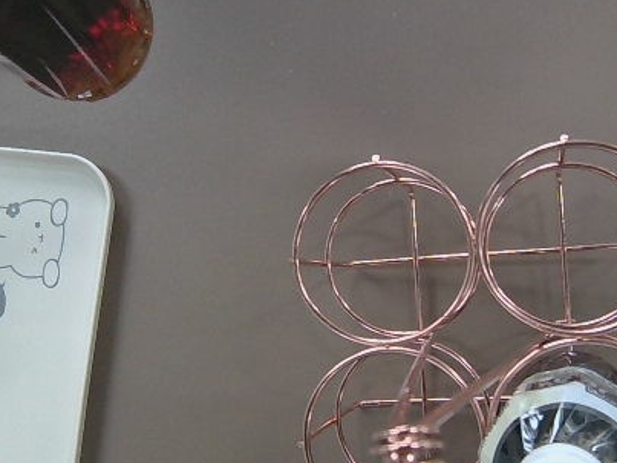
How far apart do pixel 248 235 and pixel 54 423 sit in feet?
0.59

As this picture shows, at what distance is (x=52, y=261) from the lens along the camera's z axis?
19.16 inches

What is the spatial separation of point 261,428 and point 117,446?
0.318 ft

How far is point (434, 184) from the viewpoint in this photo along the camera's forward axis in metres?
0.45

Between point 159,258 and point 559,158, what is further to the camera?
point 159,258

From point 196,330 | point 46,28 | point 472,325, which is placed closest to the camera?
point 46,28

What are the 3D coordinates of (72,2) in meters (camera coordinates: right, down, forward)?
(-0.069, -0.068, 0.219)

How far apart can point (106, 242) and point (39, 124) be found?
0.10 meters

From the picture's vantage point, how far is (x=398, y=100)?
45.8 cm

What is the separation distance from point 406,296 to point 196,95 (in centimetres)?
19.2

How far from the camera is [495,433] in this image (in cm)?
27.9

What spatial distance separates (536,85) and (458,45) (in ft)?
0.18

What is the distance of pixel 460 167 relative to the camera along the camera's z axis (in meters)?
0.45

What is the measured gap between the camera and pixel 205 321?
0.47 m

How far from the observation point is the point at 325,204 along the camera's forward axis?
46.0 cm

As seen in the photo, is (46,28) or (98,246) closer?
(46,28)

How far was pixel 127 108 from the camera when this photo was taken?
491 mm

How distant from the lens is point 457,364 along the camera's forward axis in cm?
43.3

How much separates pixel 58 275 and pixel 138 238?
0.06 m

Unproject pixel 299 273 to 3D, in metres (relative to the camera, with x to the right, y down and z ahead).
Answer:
(-0.006, 0.027, 0.455)

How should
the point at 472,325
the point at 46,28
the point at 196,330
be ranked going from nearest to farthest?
the point at 46,28 → the point at 472,325 → the point at 196,330

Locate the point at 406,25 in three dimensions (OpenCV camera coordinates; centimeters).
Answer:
(6.3, -13.2, 46.2)
